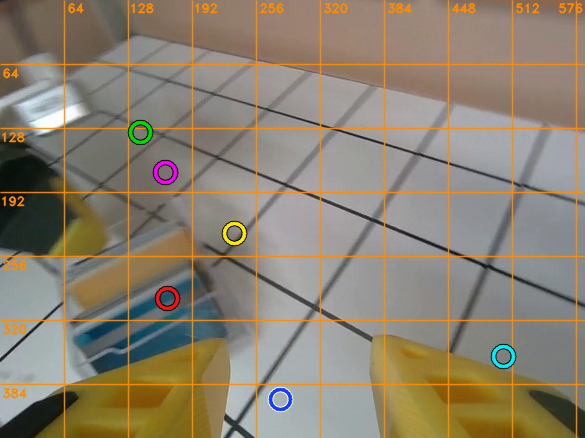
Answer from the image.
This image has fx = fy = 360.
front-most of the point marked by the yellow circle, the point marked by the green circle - the point marked by the yellow circle
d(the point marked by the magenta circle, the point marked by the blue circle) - 28.3 cm
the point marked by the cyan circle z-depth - 24.4 cm
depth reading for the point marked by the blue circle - 24.8 cm
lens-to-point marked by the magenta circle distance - 41.7 cm
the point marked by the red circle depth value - 24.3 cm
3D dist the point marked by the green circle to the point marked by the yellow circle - 23.4 cm
